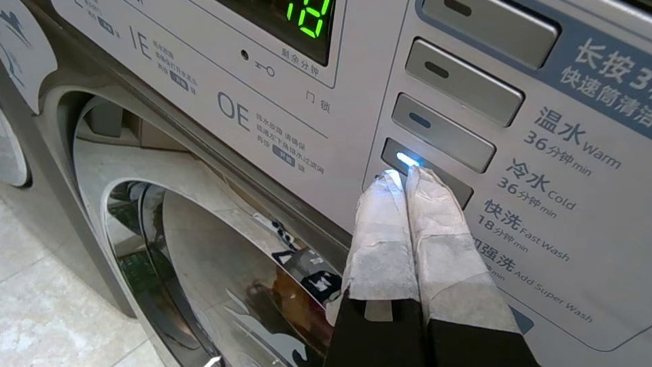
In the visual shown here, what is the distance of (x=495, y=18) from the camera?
0.09 m

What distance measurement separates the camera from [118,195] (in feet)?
1.48

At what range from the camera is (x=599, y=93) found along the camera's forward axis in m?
0.09

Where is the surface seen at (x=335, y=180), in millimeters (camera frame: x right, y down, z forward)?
(4, -1, 158)

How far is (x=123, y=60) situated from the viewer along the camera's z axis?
0.22 m

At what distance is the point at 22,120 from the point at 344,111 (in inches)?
22.91

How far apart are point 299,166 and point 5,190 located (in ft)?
3.38

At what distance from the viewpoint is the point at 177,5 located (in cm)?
16.7

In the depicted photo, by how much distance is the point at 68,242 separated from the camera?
34.75 inches

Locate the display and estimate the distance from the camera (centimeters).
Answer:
[307, 9], 12.6 centimeters

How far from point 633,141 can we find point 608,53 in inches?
0.77

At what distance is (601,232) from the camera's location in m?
0.10

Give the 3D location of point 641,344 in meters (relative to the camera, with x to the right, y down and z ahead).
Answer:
(0.089, 0.045, 0.112)

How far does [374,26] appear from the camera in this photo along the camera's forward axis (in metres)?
0.11

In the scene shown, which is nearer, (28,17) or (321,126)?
(321,126)

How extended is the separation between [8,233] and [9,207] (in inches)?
2.64

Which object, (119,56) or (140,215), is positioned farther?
(140,215)
